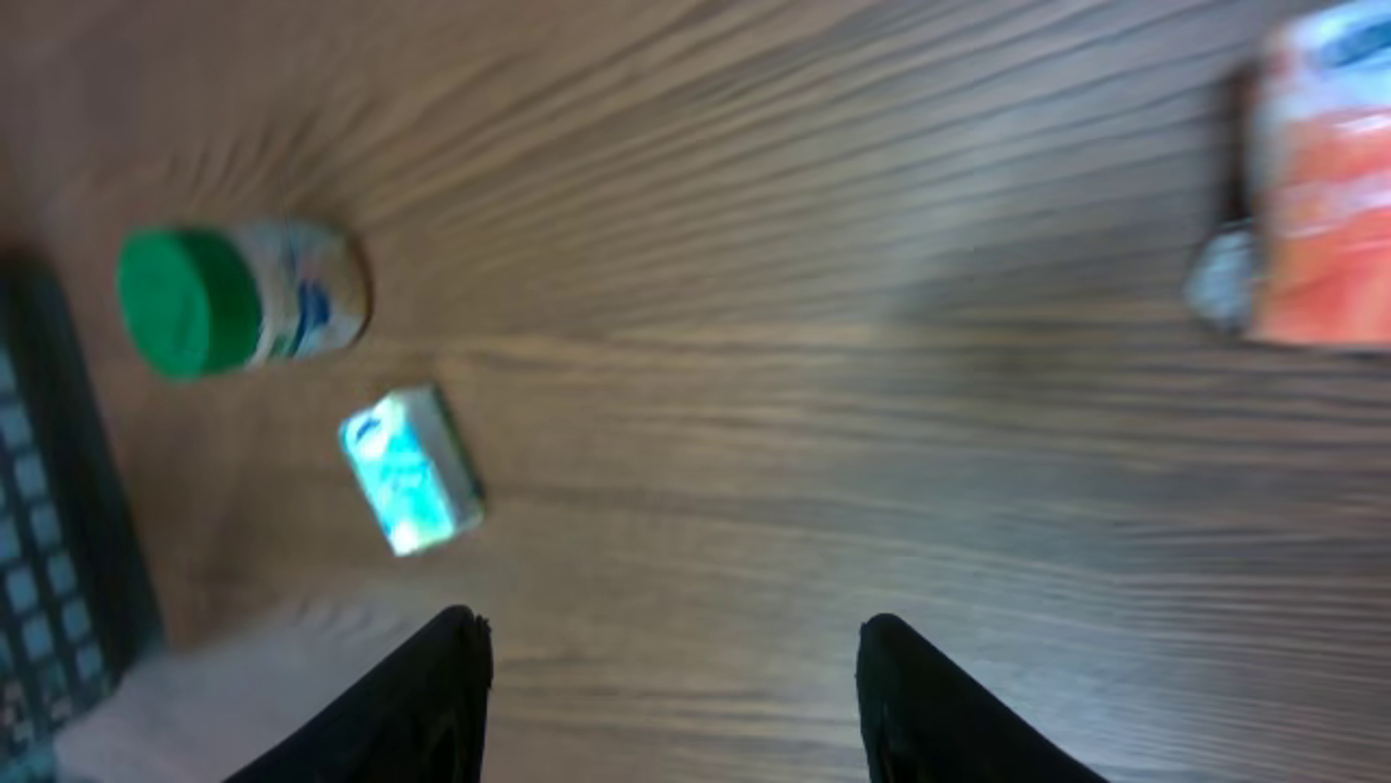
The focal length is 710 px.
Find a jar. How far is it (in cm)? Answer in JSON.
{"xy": [244, 296], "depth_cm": 30.2}
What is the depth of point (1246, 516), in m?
0.215
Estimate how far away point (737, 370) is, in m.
0.281
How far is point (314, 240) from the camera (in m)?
0.340
